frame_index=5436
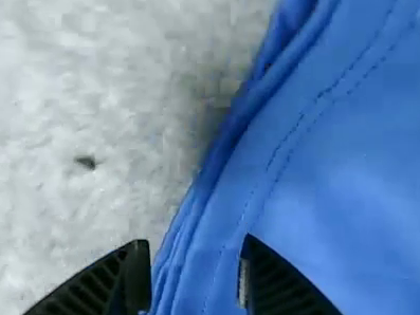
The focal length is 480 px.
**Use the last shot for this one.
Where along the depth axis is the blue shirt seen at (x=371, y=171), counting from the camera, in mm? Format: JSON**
{"estimate_mm": 128}

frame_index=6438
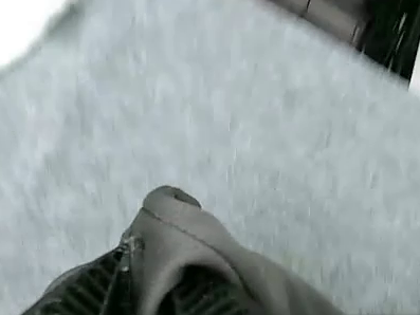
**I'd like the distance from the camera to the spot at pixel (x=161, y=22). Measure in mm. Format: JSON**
{"estimate_mm": 432}

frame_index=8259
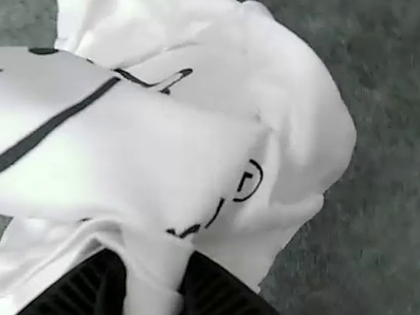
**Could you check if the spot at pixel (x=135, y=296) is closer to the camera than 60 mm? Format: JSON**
{"estimate": false}

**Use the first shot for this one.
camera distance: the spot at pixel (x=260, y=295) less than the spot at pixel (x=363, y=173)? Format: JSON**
{"estimate": true}

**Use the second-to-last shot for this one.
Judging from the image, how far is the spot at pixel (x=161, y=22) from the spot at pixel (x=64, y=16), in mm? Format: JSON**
{"estimate_mm": 85}

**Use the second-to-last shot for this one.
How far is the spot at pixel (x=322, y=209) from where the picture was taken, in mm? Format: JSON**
{"estimate_mm": 408}

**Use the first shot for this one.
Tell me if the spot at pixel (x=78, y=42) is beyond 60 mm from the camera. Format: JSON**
{"estimate": true}

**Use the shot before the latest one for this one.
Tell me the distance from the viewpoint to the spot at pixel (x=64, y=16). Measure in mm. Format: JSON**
{"estimate_mm": 407}

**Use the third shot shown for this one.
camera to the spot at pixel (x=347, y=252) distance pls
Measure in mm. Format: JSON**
{"estimate_mm": 263}

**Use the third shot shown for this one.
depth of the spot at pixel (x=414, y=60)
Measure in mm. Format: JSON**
{"estimate_mm": 259}

